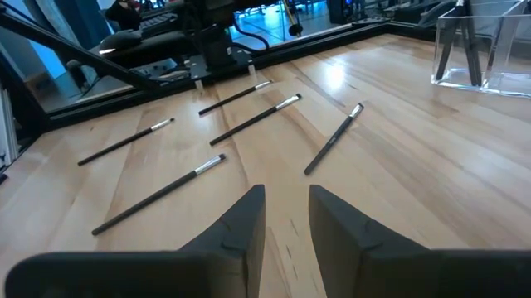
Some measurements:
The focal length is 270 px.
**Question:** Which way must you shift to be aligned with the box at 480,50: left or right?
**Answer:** right

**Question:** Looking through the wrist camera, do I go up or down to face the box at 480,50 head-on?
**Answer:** up

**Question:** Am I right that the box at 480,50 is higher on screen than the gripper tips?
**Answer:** yes

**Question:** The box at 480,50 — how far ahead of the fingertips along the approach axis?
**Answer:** around 7.8in

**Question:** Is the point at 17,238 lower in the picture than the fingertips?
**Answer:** yes

